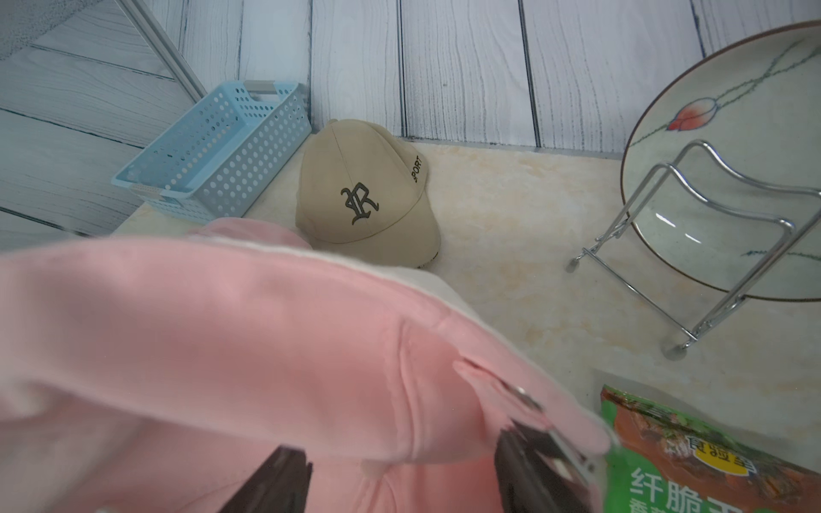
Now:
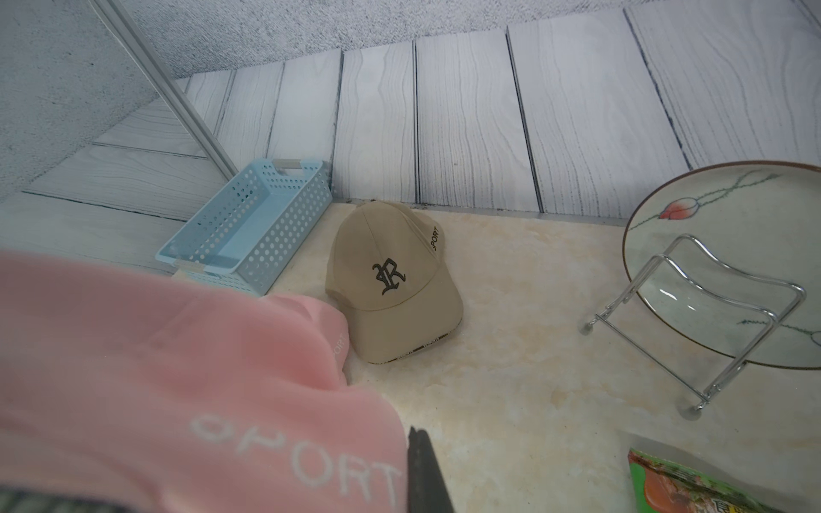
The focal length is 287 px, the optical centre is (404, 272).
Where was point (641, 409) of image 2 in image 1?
[621, 348]
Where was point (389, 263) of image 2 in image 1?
[360, 188]
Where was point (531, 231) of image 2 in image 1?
[524, 164]
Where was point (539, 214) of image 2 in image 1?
[535, 149]
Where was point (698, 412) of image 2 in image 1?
[683, 351]
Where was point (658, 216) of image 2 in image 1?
[667, 126]
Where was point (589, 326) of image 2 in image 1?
[575, 261]
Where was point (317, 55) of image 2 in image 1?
out of view
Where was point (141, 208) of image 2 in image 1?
[99, 130]
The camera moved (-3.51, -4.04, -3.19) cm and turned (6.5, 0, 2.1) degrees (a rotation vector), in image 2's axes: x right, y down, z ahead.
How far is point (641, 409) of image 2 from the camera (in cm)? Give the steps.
Match in image 1: (621, 348)
Lens distortion: small, but non-square pixels can throw off triangulation
Depth ≈ 29.0 cm
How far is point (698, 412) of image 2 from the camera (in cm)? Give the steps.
Match in image 1: (683, 351)
Lens distortion: small, but non-square pixels can throw off triangulation
Depth ≈ 27.8 cm
